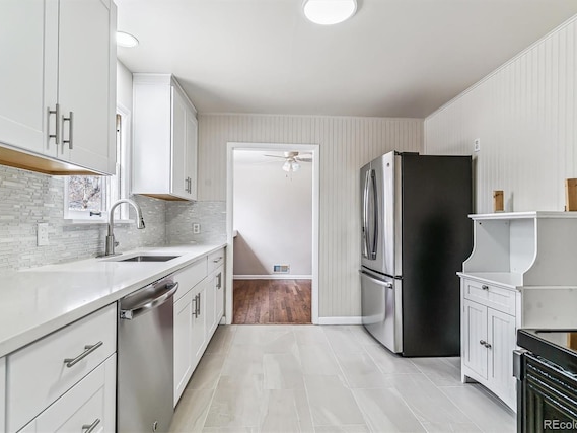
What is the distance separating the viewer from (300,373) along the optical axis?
2337 millimetres

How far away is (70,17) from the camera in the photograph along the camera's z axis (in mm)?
1256

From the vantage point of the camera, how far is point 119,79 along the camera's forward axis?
94.0 inches

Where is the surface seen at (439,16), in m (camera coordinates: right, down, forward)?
(0.91, -1.20, 1.85)

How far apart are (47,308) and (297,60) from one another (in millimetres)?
2228

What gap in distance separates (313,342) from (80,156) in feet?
8.26

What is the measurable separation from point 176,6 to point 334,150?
222 cm

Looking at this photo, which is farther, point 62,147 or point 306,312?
point 306,312

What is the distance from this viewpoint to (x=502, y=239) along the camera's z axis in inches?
92.3

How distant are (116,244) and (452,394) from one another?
2.59 m

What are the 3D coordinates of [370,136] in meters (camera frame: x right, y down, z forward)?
(0.97, -0.95, 3.63)

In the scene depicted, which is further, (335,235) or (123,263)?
(335,235)

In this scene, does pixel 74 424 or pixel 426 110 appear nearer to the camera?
pixel 74 424

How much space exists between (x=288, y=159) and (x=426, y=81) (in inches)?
105

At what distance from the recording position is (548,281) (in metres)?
1.80

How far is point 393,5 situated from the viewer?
1742mm

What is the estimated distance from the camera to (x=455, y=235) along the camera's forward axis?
2.72 metres

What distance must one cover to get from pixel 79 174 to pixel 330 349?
2412 millimetres

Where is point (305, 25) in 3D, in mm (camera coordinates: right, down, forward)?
(108, -1204, 1927)

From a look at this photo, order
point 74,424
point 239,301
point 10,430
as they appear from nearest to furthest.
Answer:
point 10,430 → point 74,424 → point 239,301

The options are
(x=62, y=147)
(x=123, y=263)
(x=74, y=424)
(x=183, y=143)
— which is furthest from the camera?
(x=183, y=143)

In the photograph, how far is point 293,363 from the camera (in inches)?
98.8

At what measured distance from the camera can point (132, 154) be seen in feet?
8.57
